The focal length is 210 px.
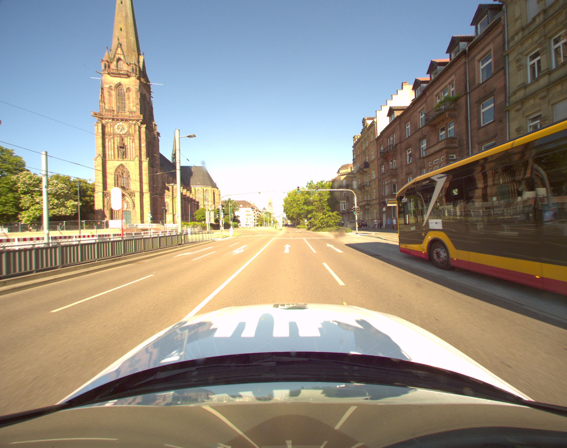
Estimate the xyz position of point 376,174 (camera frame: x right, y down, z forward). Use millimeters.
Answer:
(16063, -8551, 38322)

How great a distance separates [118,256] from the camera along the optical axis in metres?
10.5

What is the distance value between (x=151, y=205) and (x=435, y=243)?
76.3 meters

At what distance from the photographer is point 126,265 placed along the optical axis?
31.7 ft

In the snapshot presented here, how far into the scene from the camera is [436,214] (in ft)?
25.7

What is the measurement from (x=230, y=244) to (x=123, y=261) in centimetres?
809

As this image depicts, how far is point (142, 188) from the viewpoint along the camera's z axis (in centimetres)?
6016

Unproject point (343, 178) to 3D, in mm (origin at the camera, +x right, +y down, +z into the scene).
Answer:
(16943, -13253, 64411)

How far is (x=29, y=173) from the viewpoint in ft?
139

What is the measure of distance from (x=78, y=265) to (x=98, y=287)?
3.76 meters

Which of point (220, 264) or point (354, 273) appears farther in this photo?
point (220, 264)

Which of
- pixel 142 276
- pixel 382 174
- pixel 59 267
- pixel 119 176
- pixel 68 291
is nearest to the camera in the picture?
pixel 68 291

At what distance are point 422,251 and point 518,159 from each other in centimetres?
394

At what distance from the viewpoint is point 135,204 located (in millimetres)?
58229

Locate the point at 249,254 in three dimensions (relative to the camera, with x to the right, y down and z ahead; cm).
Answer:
(-193, 162, 1082)

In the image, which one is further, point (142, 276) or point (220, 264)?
point (220, 264)

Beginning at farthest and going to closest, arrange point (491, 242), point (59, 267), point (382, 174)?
point (382, 174)
point (59, 267)
point (491, 242)

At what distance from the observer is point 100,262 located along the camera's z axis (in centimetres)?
915

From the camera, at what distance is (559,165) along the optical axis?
12.2 ft

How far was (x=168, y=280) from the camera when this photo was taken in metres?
6.33

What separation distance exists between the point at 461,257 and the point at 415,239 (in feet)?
7.09

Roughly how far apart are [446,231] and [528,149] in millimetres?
2904
